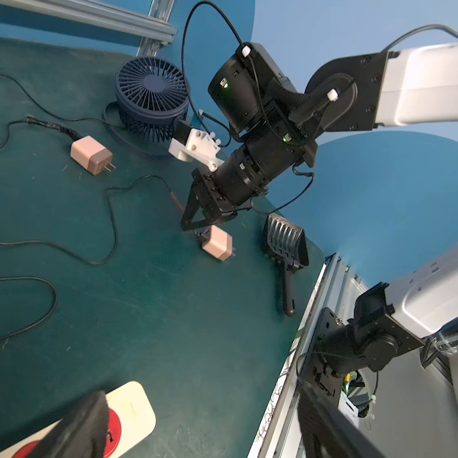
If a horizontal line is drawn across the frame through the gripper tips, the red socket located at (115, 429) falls below it.
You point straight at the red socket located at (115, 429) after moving 7cm left and 14cm down.
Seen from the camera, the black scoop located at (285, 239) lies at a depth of 50cm.
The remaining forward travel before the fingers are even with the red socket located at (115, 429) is 6cm.
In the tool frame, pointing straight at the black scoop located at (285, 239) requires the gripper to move down.
